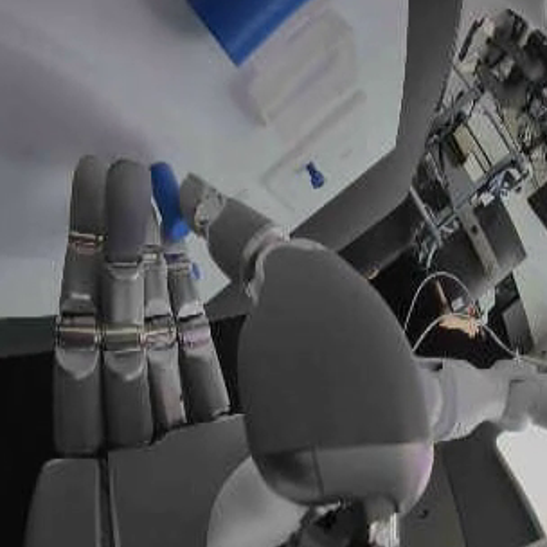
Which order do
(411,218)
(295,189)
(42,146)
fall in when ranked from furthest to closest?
(411,218) → (295,189) → (42,146)

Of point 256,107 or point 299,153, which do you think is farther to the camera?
point 299,153

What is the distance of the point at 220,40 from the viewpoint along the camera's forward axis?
2.94 inches

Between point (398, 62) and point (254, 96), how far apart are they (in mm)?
146

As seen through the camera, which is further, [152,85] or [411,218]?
[411,218]

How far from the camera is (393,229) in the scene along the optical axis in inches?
53.82

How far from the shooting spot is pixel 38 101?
6.4 cm

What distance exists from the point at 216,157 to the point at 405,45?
0.18 meters

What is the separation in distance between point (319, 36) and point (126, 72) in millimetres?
113

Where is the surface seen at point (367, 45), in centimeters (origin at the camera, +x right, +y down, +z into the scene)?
(7.7, -13.5, 14.8)

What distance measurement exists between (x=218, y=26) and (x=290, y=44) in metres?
0.07

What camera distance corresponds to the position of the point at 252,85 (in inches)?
5.27

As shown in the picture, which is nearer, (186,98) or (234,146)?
(186,98)

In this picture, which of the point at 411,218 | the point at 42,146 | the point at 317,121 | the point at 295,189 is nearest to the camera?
the point at 42,146

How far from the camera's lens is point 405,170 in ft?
1.48

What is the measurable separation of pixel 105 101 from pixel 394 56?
0.22 m

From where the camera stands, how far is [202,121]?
136 mm

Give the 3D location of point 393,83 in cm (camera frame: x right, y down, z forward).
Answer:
(12.2, -14.6, 19.9)

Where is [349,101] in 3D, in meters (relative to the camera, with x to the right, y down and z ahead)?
(0.071, -0.119, 0.190)

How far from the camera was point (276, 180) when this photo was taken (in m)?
0.24

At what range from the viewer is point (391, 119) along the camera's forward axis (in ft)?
0.83

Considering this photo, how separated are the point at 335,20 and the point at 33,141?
18.2 cm

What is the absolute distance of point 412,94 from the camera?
0.24m
